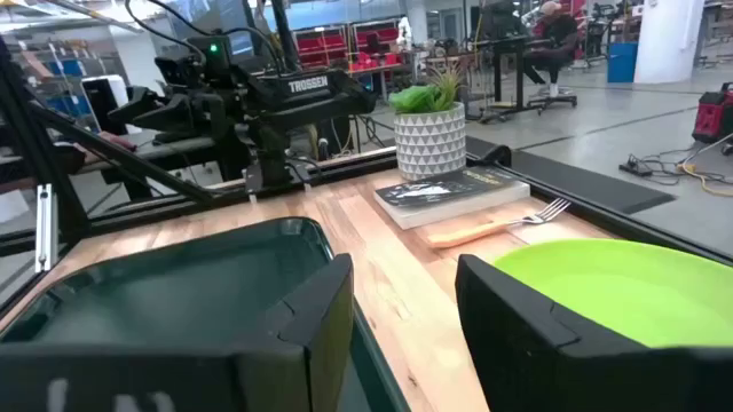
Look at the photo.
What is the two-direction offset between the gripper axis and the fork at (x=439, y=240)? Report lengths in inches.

Go 3.0 in right and 5.9 in down.

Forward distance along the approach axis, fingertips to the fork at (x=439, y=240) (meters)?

Close to 0.331 m.

